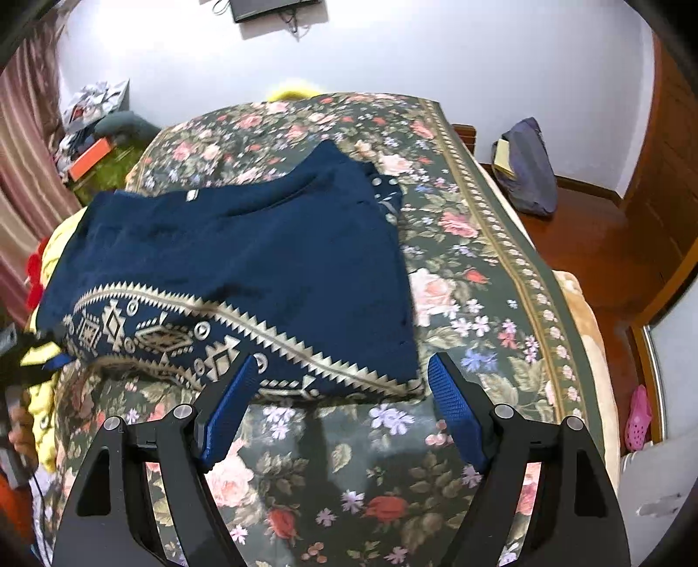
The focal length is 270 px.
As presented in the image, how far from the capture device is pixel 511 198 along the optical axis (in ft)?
3.434

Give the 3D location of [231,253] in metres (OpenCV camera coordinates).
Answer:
(-0.082, -0.026, 0.190)

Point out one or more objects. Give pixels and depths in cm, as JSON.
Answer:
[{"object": "folded navy garment", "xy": [244, 253], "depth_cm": 18.4}, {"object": "dark bag", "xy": [528, 170], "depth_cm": 92.1}, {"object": "floral bedspread", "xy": [458, 279], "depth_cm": 21.5}]

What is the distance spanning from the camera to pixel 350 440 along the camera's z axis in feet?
0.485

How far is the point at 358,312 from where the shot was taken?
16.4cm

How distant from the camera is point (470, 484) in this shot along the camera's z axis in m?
0.116

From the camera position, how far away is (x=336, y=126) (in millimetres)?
400

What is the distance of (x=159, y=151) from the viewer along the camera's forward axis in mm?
439

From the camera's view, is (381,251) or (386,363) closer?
(386,363)

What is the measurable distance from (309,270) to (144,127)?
1656 millimetres

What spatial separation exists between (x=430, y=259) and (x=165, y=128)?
72.3 cm

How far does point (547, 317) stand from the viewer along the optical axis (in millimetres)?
180

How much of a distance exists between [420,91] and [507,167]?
0.534m

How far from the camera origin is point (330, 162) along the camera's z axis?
0.239m

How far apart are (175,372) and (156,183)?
465 mm

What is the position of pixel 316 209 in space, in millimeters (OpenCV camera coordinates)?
(-20, -63, 209)

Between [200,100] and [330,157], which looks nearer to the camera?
[330,157]

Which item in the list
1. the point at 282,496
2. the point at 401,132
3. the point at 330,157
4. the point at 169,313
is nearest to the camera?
the point at 282,496
